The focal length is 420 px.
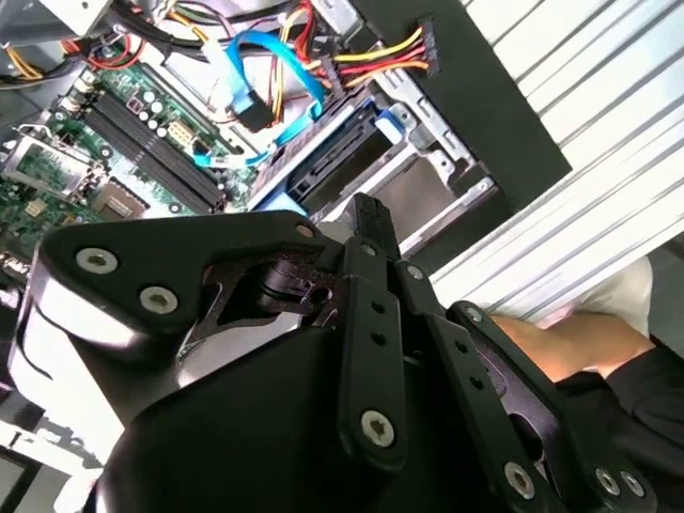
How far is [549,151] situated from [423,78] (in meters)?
0.080

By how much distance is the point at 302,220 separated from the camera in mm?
119

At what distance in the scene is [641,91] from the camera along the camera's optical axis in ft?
1.228

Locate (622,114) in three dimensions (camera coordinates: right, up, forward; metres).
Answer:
(0.259, 0.128, 0.385)

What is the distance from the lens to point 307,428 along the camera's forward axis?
6.8 cm

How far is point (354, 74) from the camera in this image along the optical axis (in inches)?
8.01

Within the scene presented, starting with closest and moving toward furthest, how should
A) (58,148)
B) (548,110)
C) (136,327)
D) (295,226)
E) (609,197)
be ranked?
(136,327) < (295,226) < (58,148) < (548,110) < (609,197)

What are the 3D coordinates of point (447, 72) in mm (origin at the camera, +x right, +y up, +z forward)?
(51, 88, 203)

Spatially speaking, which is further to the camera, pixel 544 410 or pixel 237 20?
pixel 237 20

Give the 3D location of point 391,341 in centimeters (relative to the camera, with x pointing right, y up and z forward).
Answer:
(1.0, -1.8, 8.6)

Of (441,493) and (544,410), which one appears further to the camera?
(544,410)

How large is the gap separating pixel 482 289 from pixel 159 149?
0.367 meters

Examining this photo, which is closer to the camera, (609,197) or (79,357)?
(79,357)

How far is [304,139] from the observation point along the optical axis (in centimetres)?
27.4

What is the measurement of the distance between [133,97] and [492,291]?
41.0cm

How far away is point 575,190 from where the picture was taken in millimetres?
423

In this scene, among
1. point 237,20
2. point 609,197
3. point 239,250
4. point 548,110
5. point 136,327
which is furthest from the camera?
point 609,197

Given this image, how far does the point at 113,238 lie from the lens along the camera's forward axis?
0.077 metres

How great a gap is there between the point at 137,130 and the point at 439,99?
27.2 centimetres

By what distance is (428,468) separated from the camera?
0.071 metres

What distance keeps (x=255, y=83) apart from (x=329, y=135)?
0.148 m

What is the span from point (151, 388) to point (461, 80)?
19.4 centimetres

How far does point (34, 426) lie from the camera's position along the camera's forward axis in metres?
0.343
